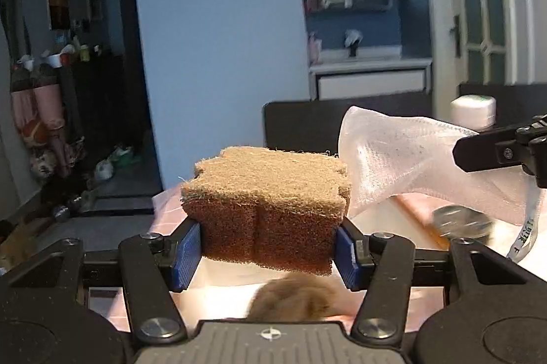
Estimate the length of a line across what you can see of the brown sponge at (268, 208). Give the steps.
Real size ≈ 6.2 cm
Opposite edges: (181, 199), (343, 216)
Size in the image = sqrt((343 - 181)^2 + (216 - 199)^2) = 163 px
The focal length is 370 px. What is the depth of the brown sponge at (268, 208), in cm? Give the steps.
Depth = focal length * real size / size in the image = 370 * 6.2 / 163 = 14.1 cm
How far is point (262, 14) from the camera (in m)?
1.954
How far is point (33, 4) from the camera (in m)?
2.489
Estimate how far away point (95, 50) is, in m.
3.329
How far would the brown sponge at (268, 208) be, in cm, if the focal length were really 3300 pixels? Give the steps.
Depth = focal length * real size / size in the image = 3300 * 6.2 / 163 = 125.5 cm
